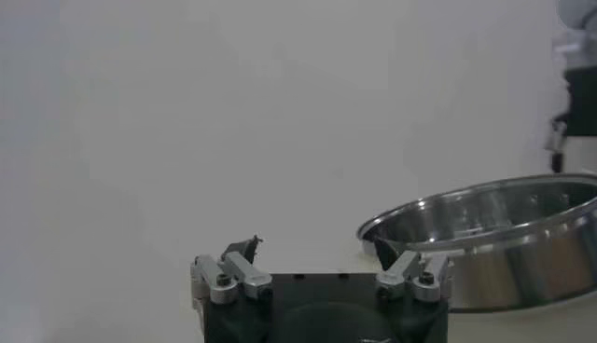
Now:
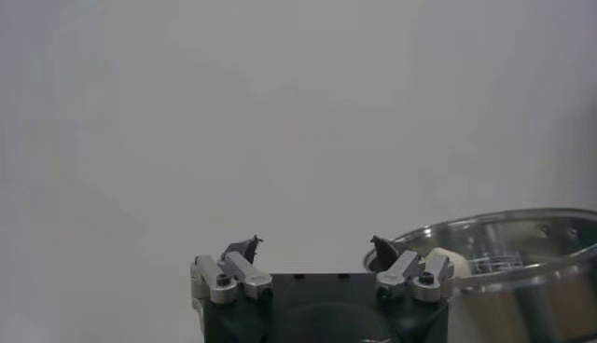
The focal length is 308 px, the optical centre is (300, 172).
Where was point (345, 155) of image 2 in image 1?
[338, 131]
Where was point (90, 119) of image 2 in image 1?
[76, 101]
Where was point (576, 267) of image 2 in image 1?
[565, 226]
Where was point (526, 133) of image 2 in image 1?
[520, 106]
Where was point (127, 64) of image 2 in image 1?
[112, 43]
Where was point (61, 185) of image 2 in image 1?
[51, 169]
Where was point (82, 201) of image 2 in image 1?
[74, 185]
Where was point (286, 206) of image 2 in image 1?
[281, 184]
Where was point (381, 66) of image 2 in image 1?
[373, 40]
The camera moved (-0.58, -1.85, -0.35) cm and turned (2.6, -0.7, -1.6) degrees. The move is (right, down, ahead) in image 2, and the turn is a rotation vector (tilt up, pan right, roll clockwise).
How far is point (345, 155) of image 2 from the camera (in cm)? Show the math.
In image 1: (338, 131)
Lens distortion: small
Corrected for the turn = (338, 131) rotated by (-2.6, 0.7, 1.6) degrees = (343, 146)
Parallax in y = 146 - 155 = -9 px, too small to triangulate
Depth by eye ≈ 70.5 cm
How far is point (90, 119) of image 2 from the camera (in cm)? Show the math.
In image 1: (76, 101)
Lens distortion: small
Corrected for the turn = (76, 101) rotated by (-2.6, 0.7, 1.6) degrees = (86, 110)
Parallax in y = 110 - 119 = -9 px, too small to triangulate
Depth by eye ≈ 63.9 cm
